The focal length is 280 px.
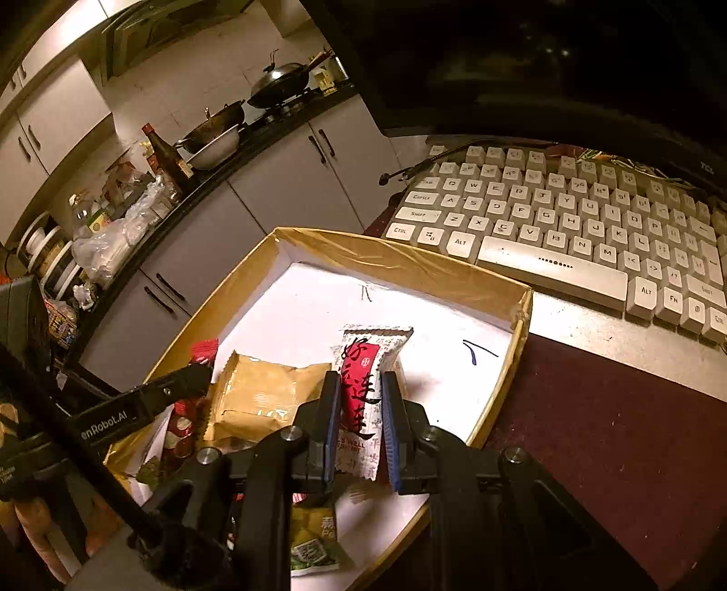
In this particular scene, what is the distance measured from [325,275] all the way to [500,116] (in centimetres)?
22.1

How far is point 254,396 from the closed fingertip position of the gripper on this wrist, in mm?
68

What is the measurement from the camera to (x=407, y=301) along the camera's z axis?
0.193 metres

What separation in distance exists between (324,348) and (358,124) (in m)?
1.144

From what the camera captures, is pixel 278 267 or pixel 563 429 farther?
pixel 278 267

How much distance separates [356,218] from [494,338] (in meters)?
1.114

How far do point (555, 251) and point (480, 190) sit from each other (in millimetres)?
77

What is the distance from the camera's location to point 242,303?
0.823 feet

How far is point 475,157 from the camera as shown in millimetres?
202

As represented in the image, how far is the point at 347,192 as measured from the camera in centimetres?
109.8

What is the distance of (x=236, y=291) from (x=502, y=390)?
0.230m

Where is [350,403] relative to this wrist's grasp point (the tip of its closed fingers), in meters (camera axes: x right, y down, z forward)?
(-0.006, 0.005, -0.011)

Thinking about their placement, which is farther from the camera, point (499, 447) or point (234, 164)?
point (234, 164)

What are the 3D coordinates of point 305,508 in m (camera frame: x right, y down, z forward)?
(-0.028, 0.102, 0.115)

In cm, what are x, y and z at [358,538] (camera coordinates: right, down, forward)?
(-0.1, 12.1, 11.0)

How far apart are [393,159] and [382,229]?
1.163 meters

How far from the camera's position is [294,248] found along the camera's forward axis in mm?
256

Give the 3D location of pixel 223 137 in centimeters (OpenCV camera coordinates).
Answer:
(-43.5, -53.9, 69.3)

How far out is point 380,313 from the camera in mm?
196

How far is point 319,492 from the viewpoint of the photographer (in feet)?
0.217

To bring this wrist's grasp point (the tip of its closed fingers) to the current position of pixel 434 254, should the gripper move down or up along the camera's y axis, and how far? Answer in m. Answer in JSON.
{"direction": "up", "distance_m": 0.067}

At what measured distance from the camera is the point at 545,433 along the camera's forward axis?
11.1 centimetres

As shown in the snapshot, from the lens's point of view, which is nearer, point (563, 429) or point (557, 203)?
point (563, 429)

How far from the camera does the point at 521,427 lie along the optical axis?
0.392ft

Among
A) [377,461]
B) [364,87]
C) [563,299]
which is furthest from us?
[364,87]

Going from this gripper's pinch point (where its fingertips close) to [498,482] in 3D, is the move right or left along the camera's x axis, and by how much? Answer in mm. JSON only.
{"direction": "right", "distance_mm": 39}

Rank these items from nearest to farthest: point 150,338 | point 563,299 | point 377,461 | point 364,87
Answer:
1. point 377,461
2. point 563,299
3. point 364,87
4. point 150,338
